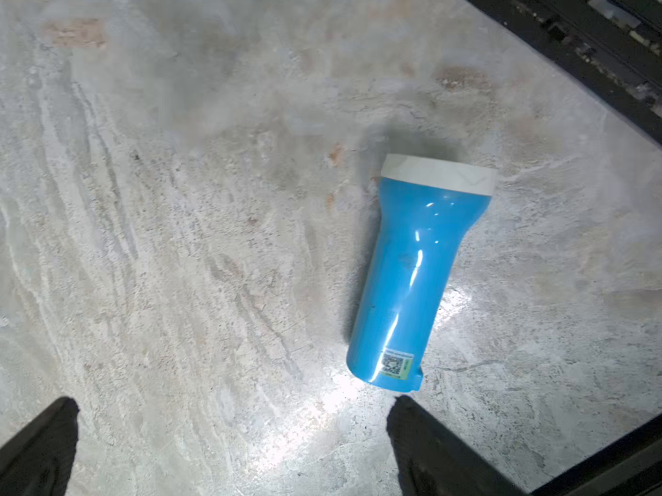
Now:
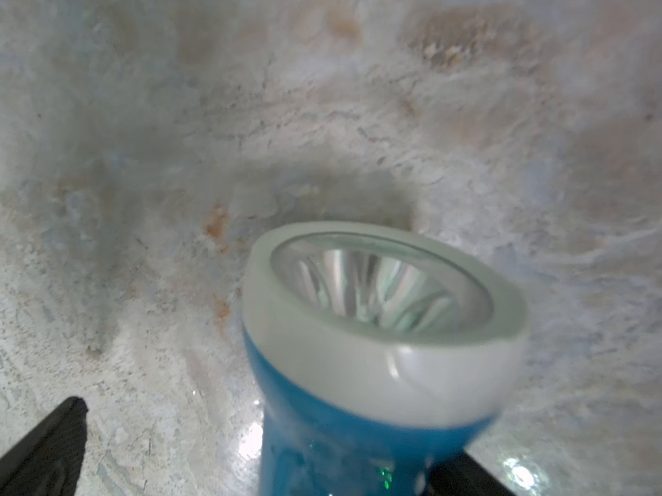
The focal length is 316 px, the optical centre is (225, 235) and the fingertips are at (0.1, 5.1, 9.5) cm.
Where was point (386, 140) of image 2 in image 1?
[423, 118]
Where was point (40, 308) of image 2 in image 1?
[227, 194]
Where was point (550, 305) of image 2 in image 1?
[496, 201]
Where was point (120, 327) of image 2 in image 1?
[271, 207]
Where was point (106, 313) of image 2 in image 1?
[265, 198]
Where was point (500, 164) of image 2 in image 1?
[473, 133]
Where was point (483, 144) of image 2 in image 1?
[466, 123]
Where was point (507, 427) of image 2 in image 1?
[474, 269]
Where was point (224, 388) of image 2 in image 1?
[323, 244]
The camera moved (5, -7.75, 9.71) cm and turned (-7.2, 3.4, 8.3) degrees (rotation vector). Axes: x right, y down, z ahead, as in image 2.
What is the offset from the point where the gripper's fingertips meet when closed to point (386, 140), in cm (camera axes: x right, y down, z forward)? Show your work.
Same point in image 1: (423, 118)
Lens distortion: small, but non-square pixels can throw off triangulation
Estimated depth: about 8.0 cm
Right of the camera: about 4.1 cm
Down from the camera: about -2.2 cm
Offset = (right, down, depth) - fingertips = (4.1, -2.2, 8.0) - (0.1, 5.1, 9.5) = (4.0, -7.3, -1.5) cm
Would closing now pinch that exact spot? no
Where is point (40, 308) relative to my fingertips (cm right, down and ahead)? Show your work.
Same point in image 1: (227, 194)
Lens distortion: small
Without the rotation = (227, 194) rotated by (7.2, -3.4, -8.3) degrees = (199, 154)
Parallax in x = 199 - 40 = 159 px
Pixels from centre = 199 - 225 = -26 px
Depth = (focal length * move right - pixels from centre * move ahead) / parallax = (316 * 5 - (-26) * 9.71) / 159 = (1580 - (-252.46)) / 159 = 1832.46 / 159 = 11.5 cm
Right of the camera: about -6.8 cm
Down from the camera: about 2.5 cm
Offset = (right, down, depth) - fingertips = (-6.8, 2.5, 11.5) - (0.1, 5.1, 9.5) = (-6.9, -2.6, 2.0) cm
Would closing now pinch that exact spot? no
